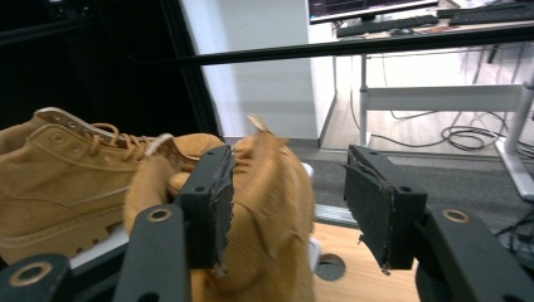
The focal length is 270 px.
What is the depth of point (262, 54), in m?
1.040
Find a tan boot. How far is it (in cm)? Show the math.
Location: (69, 161)
Edges: (74, 116), (74, 254)
Size in the image = 254 - 116 = 138 px
True size ≈ 14.9 cm
Depth = focal length * true size / size in the image = 270 * 14.9 / 138 = 29.2 cm
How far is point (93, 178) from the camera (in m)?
0.284
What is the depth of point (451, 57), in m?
1.757
